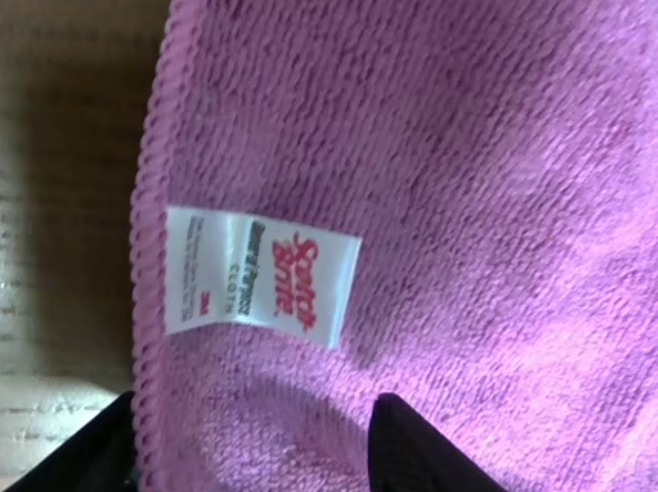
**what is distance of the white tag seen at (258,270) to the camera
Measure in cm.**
9.2 cm

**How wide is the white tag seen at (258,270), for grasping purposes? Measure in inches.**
0.8 in

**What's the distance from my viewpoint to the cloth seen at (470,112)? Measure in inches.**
3.5 in

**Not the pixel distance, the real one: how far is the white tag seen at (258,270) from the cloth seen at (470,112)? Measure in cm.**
4.8 cm

